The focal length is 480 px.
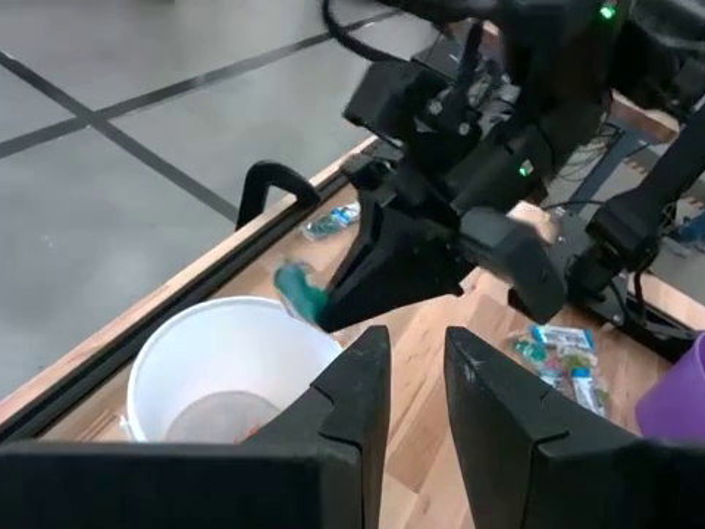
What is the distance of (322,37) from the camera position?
3.32 metres

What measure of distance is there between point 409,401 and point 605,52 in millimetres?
359

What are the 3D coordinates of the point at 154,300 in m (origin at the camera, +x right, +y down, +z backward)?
(-0.190, 0.035, -0.469)

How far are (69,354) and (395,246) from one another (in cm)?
32.3

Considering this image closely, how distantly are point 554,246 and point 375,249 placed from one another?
532 mm

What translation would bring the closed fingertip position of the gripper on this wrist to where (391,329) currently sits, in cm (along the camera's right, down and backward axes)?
(2.9, 5.5, -43.2)

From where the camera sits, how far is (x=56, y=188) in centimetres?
173.6

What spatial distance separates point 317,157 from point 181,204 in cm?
73.8

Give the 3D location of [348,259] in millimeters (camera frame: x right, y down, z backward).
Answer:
(-2, -3, -276)

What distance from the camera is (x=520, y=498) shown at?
0.205ft

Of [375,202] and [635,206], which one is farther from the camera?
[635,206]

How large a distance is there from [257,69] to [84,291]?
1.77 meters

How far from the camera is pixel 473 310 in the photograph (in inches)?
23.57

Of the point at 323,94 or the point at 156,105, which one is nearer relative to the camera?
the point at 156,105

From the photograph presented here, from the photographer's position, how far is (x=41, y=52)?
2284 millimetres

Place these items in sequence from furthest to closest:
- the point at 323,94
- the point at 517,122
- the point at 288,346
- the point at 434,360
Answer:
1. the point at 323,94
2. the point at 434,360
3. the point at 288,346
4. the point at 517,122

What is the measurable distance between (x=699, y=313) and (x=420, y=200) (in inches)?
28.27

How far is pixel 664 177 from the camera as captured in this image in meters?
0.53

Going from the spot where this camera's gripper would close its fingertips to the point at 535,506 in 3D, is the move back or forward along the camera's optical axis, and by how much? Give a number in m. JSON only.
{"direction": "back", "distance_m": 0.051}

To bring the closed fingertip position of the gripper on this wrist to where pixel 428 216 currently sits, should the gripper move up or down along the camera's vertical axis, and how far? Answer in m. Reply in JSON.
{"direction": "up", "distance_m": 0.046}

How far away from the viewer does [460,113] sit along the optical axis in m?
0.24

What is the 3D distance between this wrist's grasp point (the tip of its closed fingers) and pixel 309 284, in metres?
0.16

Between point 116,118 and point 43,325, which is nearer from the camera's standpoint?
point 43,325

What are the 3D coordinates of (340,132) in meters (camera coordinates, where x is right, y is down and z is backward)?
(-0.064, -0.700, -2.548)

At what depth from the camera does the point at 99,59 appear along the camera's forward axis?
7.790ft

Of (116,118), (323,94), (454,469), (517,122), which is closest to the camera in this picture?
(517,122)

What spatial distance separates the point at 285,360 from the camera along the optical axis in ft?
1.32
